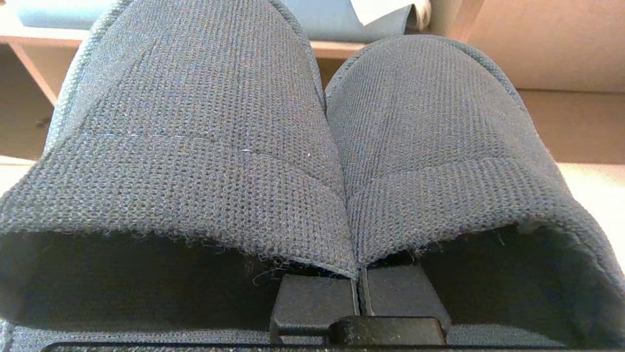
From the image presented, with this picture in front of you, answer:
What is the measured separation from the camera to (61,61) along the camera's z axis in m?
0.65

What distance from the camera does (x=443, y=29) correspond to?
1.810 feet
